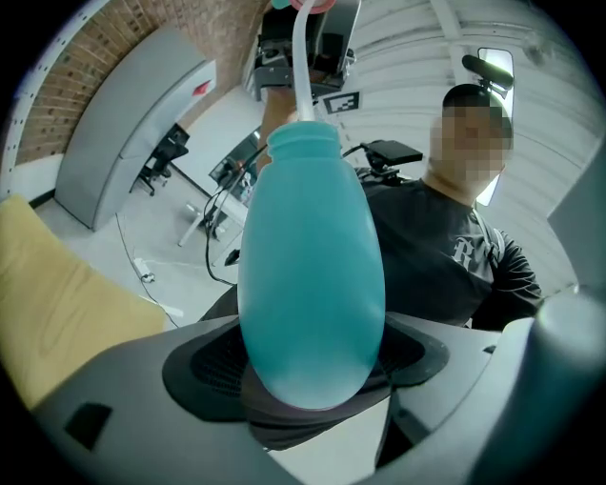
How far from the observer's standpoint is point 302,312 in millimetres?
58

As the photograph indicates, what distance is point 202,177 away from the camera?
10.119ft

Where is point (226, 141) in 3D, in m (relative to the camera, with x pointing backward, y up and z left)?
(-2.907, 2.476, 1.894)

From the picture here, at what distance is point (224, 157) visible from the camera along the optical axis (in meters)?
3.109

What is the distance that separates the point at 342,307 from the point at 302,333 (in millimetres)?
22

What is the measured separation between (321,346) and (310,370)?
0.059ft

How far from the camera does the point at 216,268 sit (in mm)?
1841

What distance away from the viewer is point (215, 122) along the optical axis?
2531 millimetres

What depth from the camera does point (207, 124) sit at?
96.86 inches

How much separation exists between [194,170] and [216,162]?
1.890 ft

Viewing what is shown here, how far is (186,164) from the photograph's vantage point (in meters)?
2.707

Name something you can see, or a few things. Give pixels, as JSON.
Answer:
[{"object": "dip tube", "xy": [300, 57]}]

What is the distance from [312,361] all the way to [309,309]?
3.1 centimetres

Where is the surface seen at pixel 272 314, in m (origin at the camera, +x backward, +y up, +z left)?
(-0.061, -0.033, 0.014)

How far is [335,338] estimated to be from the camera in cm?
5.8
